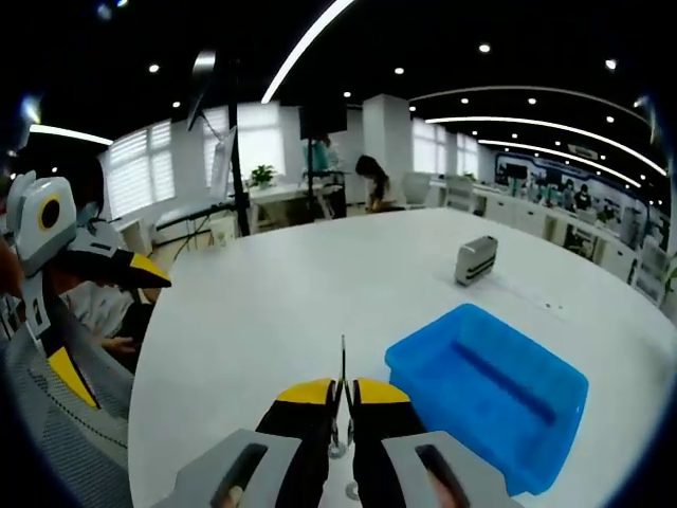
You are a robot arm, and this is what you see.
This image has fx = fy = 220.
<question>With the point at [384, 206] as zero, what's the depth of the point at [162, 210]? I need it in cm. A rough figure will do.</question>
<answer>~125 centimeters</answer>
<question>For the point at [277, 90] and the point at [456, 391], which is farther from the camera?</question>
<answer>the point at [277, 90]</answer>
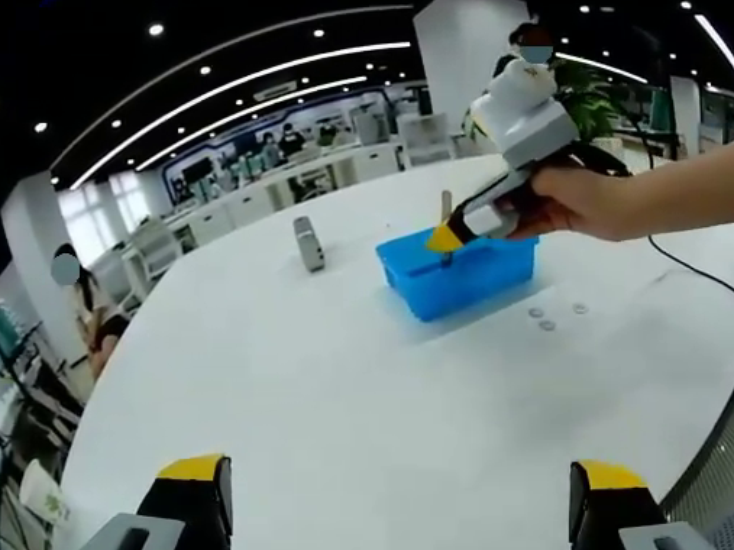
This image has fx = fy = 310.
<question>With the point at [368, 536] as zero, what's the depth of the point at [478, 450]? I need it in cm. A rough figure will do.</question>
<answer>~3 centimeters</answer>
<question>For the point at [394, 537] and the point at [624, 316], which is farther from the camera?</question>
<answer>the point at [624, 316]</answer>
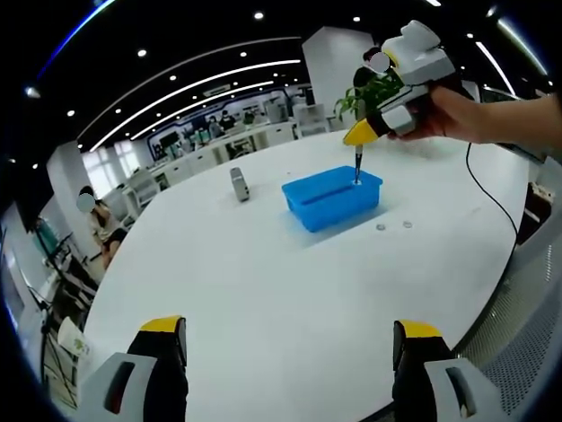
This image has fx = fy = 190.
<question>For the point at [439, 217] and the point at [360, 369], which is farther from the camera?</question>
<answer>the point at [439, 217]</answer>
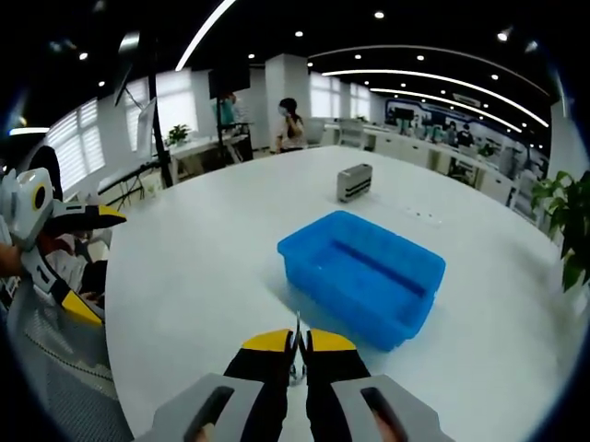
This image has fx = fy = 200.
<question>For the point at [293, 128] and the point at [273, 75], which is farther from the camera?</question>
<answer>the point at [273, 75]</answer>
